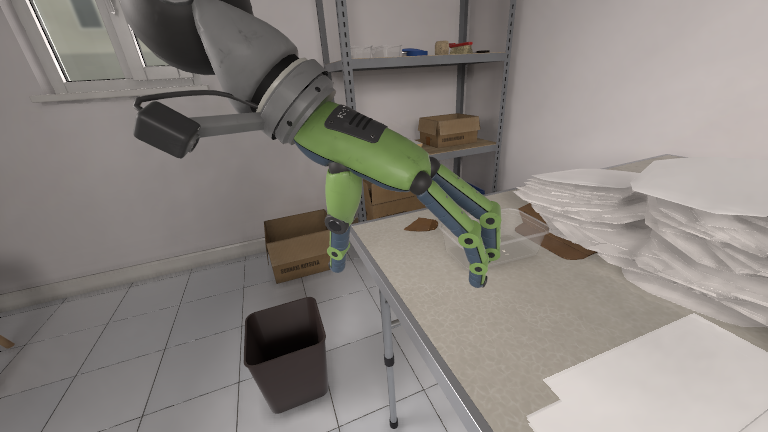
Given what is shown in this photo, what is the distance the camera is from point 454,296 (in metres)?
0.46

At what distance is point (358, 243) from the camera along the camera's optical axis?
626mm

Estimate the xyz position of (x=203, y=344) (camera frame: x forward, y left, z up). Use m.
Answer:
(1.309, 0.789, -0.562)

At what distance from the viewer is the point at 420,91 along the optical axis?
2.01 m

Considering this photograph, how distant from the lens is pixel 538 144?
5.434ft

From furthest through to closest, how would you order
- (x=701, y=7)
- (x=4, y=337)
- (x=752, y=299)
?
(x=4, y=337), (x=701, y=7), (x=752, y=299)

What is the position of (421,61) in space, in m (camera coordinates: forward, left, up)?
(1.483, -0.186, 0.766)

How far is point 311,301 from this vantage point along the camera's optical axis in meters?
1.14

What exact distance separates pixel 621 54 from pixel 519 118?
57.0 centimetres

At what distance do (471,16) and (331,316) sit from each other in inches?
79.05

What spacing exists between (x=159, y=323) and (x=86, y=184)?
2.672 feet

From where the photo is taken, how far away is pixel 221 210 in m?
1.82

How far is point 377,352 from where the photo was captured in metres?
1.22

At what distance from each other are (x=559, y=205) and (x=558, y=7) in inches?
51.28

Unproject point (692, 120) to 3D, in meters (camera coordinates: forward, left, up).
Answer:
(1.044, -1.076, 0.333)

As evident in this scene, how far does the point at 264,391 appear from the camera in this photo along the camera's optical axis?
0.94 meters

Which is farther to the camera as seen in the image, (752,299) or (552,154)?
(552,154)

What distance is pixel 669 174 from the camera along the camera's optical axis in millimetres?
531

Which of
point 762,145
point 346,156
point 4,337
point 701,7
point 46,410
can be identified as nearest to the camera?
point 346,156

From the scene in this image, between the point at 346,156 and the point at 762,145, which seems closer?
the point at 346,156

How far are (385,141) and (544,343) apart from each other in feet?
1.10

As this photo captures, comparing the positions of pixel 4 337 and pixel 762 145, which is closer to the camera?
pixel 762 145

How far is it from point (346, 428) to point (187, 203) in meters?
1.49
